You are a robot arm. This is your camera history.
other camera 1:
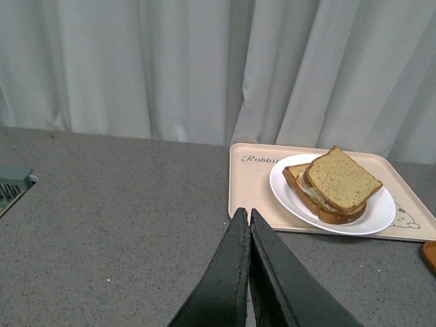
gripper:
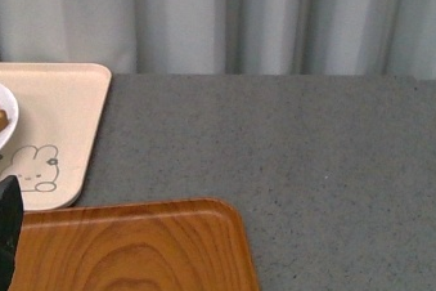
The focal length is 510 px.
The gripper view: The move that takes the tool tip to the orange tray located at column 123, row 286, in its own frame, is 0.055 m to the left, 0.282 m down and 0.192 m forward.
